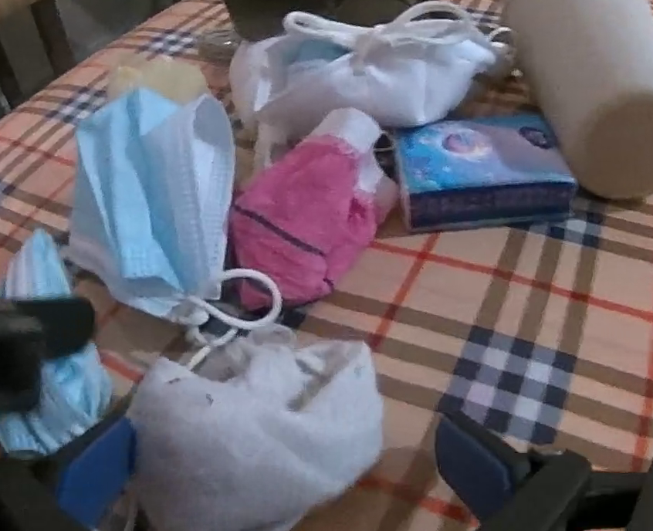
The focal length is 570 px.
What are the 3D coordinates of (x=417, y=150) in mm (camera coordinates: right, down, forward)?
(39, -49, 240)

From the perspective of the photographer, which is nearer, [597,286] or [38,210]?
[597,286]

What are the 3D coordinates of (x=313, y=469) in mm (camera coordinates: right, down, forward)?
(-2, 44, 118)

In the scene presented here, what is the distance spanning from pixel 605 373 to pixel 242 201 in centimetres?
14.2

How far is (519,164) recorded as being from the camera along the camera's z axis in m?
0.23

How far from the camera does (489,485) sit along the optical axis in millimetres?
97

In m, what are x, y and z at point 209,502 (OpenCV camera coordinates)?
(-0.025, 0.051, 0.115)

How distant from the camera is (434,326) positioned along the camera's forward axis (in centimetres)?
20.6

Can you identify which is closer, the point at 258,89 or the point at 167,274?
the point at 167,274

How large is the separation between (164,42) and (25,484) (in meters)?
0.41

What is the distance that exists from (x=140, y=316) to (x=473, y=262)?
134 mm

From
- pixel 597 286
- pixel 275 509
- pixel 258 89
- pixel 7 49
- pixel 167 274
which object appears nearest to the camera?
pixel 275 509

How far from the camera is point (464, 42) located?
0.24 meters

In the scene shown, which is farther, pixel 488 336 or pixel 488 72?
pixel 488 72

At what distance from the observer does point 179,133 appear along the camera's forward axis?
193 millimetres

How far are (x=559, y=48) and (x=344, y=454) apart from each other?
0.680 feet

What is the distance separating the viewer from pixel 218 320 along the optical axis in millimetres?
199

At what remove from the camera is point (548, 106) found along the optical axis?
0.24 metres

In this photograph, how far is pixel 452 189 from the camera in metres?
0.23

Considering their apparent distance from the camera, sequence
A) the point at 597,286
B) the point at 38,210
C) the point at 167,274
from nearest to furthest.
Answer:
1. the point at 167,274
2. the point at 597,286
3. the point at 38,210

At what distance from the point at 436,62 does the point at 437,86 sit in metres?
0.01

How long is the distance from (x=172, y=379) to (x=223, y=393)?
0.01m

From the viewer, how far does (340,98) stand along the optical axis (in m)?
0.23
